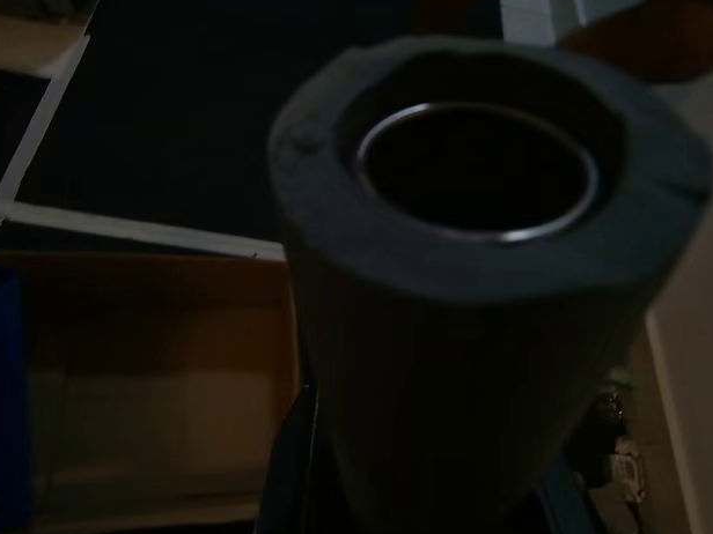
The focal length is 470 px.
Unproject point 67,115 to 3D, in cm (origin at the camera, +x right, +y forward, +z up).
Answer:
(-50.7, 81.2, 26.7)

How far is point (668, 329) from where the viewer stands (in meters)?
0.781

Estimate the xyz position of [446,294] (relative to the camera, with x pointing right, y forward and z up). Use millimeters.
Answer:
(7, 39, -2)

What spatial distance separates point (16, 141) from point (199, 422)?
0.566 meters

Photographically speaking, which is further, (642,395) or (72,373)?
(642,395)

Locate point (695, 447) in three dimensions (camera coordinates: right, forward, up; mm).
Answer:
(512, 708, -274)

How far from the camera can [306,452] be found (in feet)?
0.225

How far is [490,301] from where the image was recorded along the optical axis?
39mm

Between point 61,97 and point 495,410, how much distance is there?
3.269 feet

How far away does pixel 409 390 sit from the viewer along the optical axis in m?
0.047

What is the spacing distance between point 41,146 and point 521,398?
3.076 feet

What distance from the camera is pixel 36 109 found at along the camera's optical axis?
805 millimetres

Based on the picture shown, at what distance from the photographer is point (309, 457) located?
68 mm

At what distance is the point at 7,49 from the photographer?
2.761ft

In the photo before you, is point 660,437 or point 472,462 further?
point 660,437

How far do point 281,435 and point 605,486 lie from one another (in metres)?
0.859

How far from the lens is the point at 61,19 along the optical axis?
34.86 inches

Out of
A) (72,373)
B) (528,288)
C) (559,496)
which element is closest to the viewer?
(528,288)

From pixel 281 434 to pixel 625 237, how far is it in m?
0.056

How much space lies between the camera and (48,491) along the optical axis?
575 millimetres

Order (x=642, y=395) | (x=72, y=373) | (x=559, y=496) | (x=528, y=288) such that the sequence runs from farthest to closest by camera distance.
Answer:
1. (x=642, y=395)
2. (x=72, y=373)
3. (x=559, y=496)
4. (x=528, y=288)

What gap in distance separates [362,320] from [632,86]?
4.0 cm
